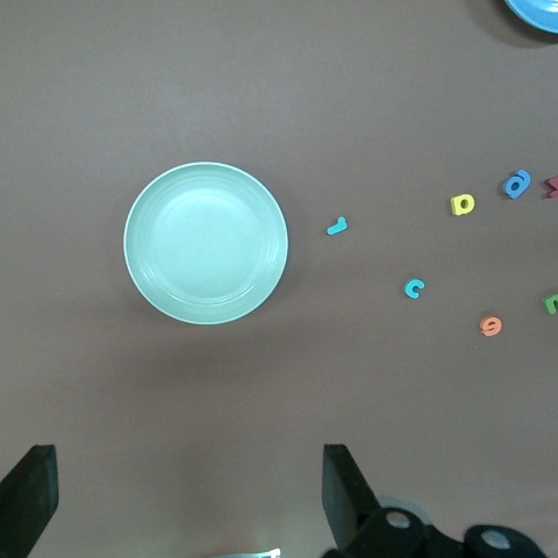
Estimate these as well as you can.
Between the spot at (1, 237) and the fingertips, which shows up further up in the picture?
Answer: The spot at (1, 237) is further up in the picture.
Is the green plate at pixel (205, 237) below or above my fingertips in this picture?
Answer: In the picture, the green plate at pixel (205, 237) is above the fingertips.
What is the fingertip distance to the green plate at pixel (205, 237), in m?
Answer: Estimated at 0.413 m.
